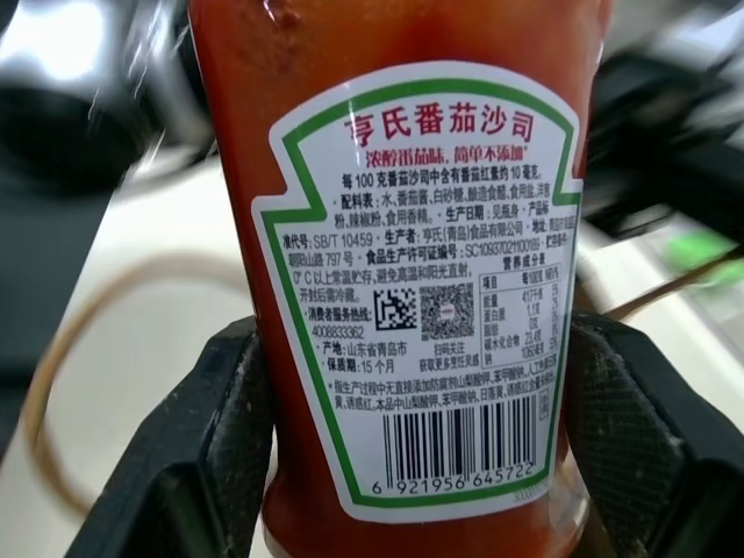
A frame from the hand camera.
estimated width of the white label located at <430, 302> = 4.6 centimetres
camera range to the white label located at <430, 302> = 6.3 centimetres
